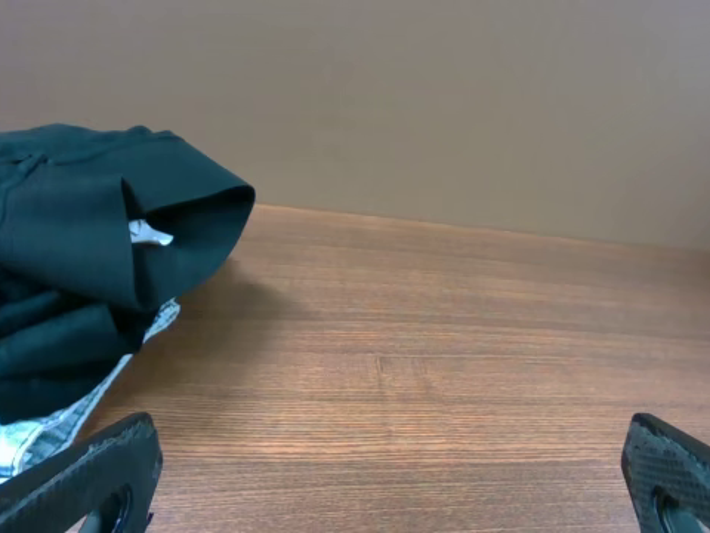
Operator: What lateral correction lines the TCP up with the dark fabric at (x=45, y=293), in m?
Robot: 0.173 m left, roughly.
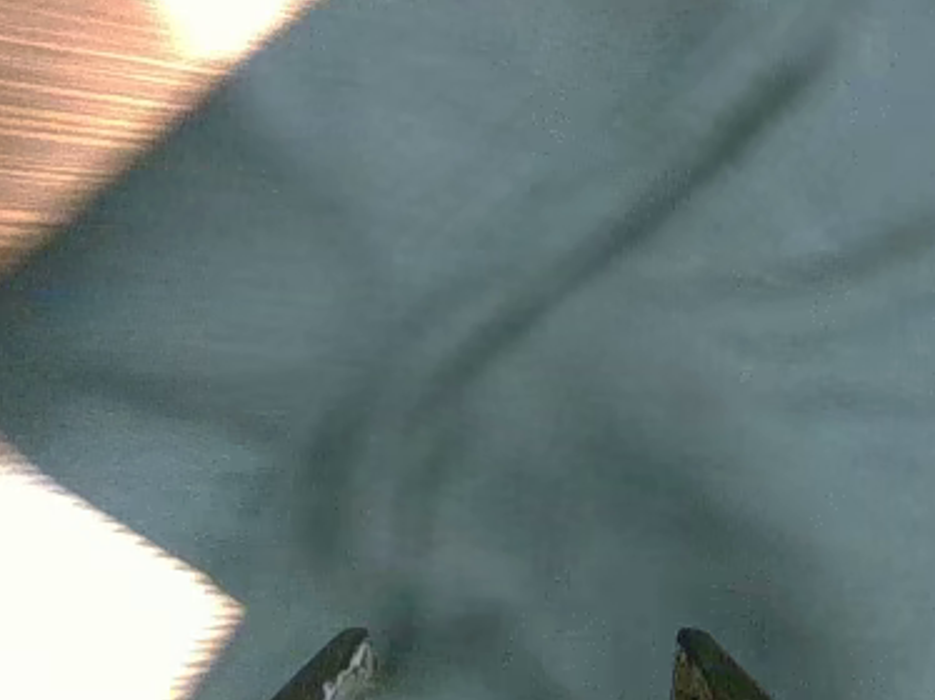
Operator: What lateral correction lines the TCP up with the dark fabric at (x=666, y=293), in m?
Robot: 0.034 m right, roughly.
